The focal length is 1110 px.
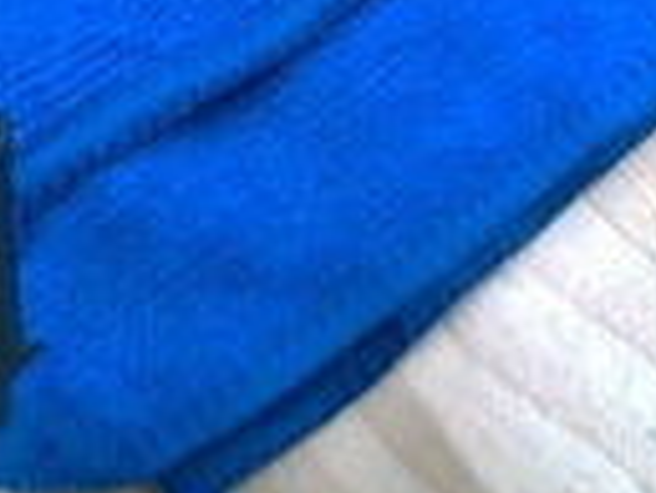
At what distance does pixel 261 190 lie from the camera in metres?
0.135

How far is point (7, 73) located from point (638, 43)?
82mm

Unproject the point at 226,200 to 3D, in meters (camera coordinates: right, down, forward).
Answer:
(-0.013, -0.006, 0.134)

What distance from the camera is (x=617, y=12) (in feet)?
0.490

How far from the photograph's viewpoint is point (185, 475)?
0.127m

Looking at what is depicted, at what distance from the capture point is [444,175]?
141 millimetres

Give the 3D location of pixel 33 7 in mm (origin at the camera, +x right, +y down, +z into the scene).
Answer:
(-37, -30, 134)

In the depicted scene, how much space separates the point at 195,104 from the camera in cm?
13.3

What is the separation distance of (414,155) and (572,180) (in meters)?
0.022

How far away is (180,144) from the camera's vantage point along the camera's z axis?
134mm

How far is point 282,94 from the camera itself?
13.9cm

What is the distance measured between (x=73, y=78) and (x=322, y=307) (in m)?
0.041

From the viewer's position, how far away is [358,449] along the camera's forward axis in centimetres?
13.5

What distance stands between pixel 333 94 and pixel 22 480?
2.32 inches

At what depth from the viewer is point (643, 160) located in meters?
0.154

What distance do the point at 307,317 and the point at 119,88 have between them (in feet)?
0.116

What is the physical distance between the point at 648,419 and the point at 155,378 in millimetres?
61

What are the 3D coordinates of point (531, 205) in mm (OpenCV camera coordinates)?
(26, -6, 145)
